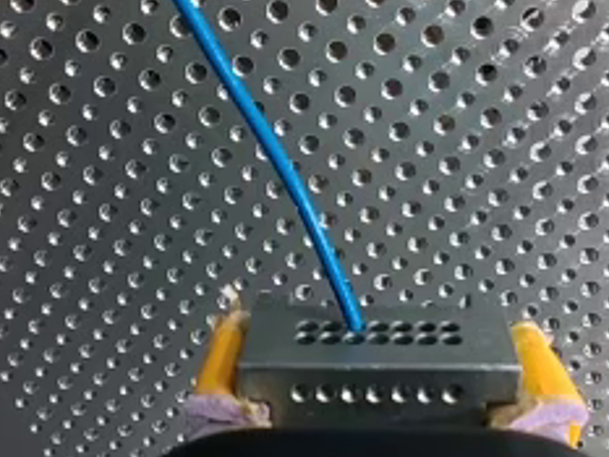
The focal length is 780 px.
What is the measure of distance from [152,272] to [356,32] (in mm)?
158

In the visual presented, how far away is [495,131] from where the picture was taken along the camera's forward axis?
1.108 feet

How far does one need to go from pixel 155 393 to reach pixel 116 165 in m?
0.14

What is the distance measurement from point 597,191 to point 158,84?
201mm

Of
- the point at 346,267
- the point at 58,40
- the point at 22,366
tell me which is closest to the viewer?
the point at 58,40

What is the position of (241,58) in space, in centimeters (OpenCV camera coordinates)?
(-2.6, -7.2, 33.5)

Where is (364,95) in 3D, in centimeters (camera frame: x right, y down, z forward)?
(2.6, -5.7, 33.4)

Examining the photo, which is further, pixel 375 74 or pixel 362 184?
pixel 362 184

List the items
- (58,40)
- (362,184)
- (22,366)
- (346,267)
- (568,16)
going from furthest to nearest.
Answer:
(22,366)
(346,267)
(362,184)
(58,40)
(568,16)

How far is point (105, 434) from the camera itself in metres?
0.46

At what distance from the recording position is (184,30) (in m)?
0.33

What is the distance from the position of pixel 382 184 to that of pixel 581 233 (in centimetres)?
9.7

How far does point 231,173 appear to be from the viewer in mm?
360

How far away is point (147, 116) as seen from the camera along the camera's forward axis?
34.9 cm

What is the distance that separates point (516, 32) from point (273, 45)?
9.9 centimetres

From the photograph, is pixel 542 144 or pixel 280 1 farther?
pixel 542 144

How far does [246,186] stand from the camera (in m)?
0.36

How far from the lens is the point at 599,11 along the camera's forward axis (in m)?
0.31

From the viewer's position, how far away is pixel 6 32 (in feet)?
1.10

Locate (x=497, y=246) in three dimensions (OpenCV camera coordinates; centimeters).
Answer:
(9.2, 0.9, 37.0)

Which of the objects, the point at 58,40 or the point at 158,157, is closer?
the point at 58,40

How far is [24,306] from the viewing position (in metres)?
0.41

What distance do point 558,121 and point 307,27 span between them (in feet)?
0.38
